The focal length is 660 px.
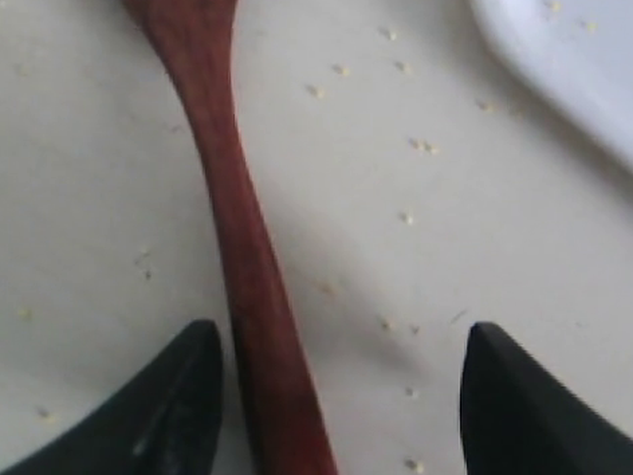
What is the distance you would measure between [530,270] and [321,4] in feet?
0.247

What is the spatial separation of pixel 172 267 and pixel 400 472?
6.1 cm

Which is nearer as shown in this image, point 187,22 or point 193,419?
point 193,419

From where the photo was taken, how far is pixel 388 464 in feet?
0.438

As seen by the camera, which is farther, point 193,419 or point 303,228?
point 303,228

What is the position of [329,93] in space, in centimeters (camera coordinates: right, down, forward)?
(0.3, -3.2, 14.4)

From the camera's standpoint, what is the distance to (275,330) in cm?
13.2

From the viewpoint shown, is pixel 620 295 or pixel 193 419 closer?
pixel 193 419

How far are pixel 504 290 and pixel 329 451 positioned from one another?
49mm

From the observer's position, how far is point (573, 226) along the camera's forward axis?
0.470 ft

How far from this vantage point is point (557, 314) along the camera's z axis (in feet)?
0.459

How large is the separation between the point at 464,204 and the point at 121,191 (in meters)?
0.073

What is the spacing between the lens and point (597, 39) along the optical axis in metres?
0.149

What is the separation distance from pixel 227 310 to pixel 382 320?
32mm

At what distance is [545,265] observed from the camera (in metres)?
0.141

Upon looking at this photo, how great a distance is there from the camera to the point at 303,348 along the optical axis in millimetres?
136

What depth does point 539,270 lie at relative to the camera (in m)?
0.141

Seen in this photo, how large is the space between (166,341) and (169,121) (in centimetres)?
4.6

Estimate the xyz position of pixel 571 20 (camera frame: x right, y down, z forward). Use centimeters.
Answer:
(6.0, -5.1, 15.0)

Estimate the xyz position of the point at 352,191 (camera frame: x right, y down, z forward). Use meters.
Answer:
(0.008, -0.010, 0.141)

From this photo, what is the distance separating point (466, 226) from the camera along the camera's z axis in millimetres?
142
